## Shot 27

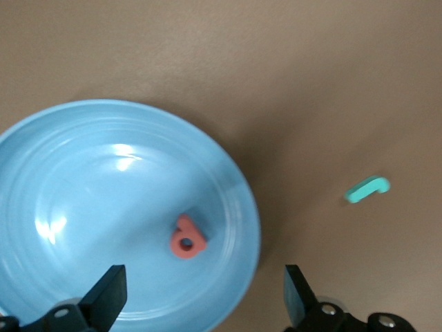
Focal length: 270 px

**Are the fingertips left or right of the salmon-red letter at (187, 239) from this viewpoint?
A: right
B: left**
A

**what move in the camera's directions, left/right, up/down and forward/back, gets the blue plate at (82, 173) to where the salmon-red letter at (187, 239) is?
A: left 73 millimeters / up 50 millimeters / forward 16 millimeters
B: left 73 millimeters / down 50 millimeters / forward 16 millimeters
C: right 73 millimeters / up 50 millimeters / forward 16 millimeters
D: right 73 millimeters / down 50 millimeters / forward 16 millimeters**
D

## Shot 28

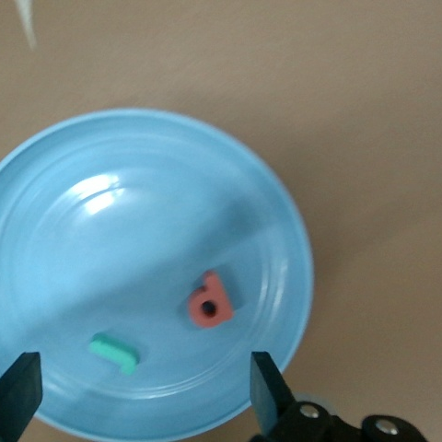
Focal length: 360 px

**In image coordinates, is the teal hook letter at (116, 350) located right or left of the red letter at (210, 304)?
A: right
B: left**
B

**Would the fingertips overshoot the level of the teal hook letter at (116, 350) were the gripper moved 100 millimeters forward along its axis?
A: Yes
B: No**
A

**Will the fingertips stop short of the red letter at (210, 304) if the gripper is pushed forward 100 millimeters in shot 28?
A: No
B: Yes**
A

